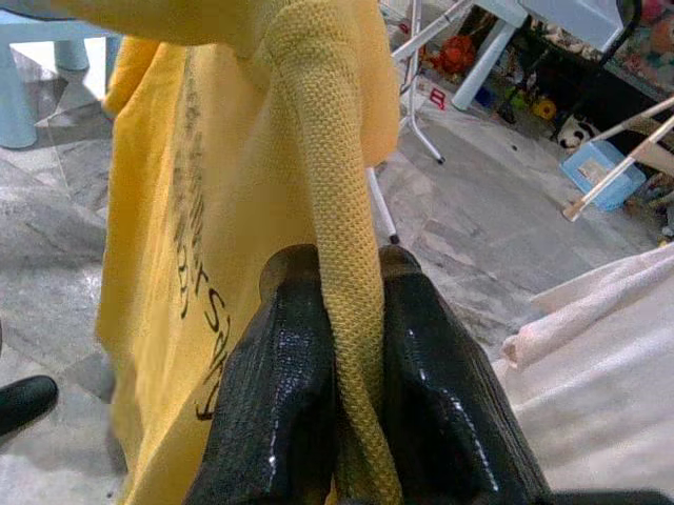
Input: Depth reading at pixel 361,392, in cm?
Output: Approx. 6.3 centimeters
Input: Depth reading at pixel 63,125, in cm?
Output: Approx. 104.5 centimeters
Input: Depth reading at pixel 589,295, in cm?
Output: Approx. 52.0 centimeters
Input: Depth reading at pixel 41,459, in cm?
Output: Approx. 65.0 centimeters
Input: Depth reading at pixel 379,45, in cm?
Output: Approx. 10.2 centimeters
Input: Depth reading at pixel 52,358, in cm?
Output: Approx. 73.9 centimeters
